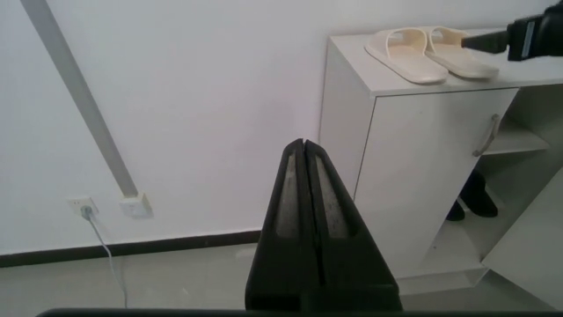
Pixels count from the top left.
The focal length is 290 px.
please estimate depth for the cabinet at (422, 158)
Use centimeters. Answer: 44.0 cm
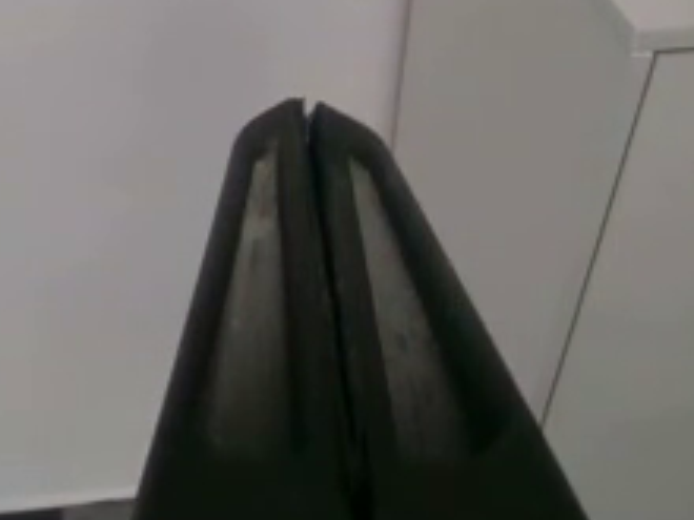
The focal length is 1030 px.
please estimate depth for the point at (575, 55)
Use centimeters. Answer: 35.6 cm
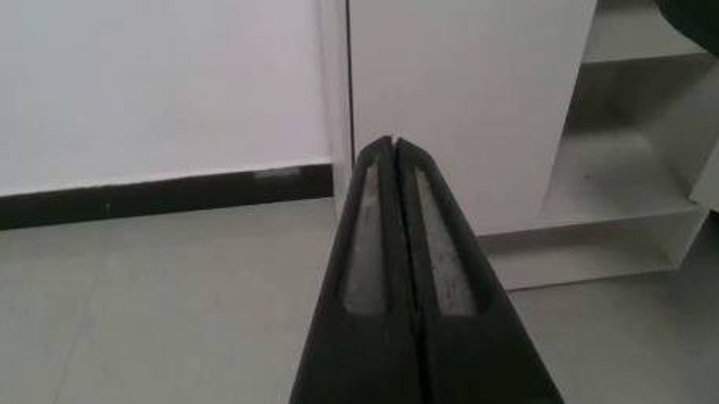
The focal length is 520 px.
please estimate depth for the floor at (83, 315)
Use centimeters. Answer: 64.9 cm
